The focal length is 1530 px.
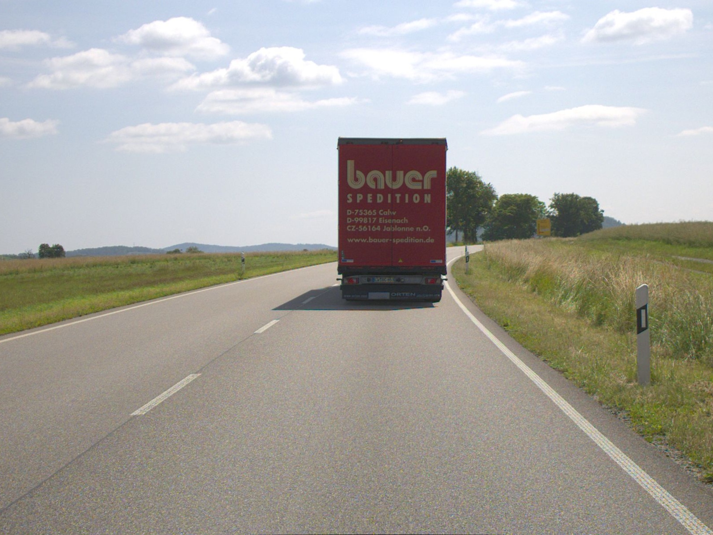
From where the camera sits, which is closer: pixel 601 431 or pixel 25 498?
pixel 25 498

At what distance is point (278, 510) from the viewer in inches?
345

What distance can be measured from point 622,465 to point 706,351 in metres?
9.36

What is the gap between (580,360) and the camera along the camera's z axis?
19.0 meters

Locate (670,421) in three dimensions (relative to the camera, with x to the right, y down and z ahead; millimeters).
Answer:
(2623, 1283, 12741)

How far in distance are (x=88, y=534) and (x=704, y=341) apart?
1353cm

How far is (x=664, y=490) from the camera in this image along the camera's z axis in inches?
373

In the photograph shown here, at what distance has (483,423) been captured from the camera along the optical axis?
504 inches

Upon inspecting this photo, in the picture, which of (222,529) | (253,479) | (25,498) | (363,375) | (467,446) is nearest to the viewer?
(222,529)

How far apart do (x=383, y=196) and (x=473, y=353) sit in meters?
14.8

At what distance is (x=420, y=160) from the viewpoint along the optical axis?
3495 cm

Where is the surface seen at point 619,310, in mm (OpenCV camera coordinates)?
(4895, 806, 28419)

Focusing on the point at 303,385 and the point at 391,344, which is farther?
the point at 391,344

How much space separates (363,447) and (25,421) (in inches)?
134

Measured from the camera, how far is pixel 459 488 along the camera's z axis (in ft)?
31.2

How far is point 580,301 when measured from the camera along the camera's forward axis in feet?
117

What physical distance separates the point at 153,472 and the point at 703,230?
6326 cm

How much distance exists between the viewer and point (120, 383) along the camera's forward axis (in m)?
16.3

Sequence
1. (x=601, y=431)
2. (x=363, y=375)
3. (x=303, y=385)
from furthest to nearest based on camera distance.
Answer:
(x=363, y=375) → (x=303, y=385) → (x=601, y=431)

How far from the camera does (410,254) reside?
35.0 metres

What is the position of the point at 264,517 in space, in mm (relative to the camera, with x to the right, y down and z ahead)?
(-510, 1373, 8463)

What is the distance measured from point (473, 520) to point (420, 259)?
2668 cm

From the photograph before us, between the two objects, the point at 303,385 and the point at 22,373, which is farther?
the point at 22,373
